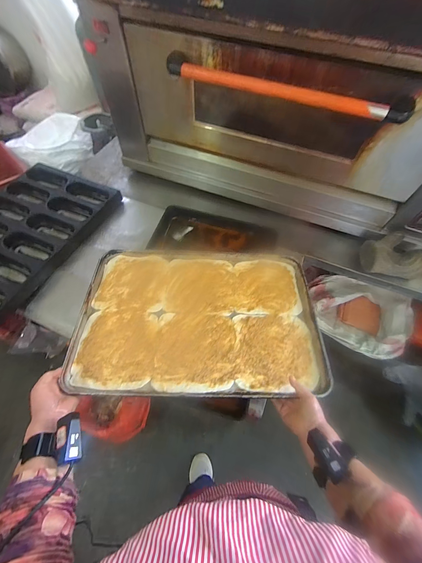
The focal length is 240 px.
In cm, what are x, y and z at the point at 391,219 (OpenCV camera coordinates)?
(62.4, -21.5, 83.9)

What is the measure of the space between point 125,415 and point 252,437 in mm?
608

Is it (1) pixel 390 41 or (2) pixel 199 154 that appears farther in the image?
(2) pixel 199 154

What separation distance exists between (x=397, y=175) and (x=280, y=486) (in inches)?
49.29

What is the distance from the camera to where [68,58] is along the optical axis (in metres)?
1.49

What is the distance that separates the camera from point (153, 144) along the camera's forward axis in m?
0.97

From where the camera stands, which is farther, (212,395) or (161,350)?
(161,350)

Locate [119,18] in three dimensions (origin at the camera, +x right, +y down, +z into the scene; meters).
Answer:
(-0.252, -0.720, 0.665)

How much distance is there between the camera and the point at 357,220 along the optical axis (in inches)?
35.25

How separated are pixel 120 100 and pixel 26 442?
3.299 feet

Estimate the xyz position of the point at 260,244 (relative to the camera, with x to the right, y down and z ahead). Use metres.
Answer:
(0.176, -0.130, 0.864)

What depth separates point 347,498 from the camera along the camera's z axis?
0.36 metres

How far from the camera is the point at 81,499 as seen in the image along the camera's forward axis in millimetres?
1007

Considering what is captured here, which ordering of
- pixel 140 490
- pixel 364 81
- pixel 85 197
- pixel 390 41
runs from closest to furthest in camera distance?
pixel 390 41 < pixel 364 81 < pixel 85 197 < pixel 140 490

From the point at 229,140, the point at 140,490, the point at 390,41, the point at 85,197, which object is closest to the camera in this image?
the point at 390,41

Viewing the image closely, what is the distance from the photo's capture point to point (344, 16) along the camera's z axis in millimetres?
498

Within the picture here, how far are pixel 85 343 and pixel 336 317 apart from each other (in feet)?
3.99

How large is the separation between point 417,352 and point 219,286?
4.790 feet

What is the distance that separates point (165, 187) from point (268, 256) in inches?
24.88

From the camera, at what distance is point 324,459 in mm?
377

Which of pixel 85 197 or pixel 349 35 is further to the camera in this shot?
pixel 85 197

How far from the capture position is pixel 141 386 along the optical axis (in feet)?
1.76

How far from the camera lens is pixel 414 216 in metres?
0.79
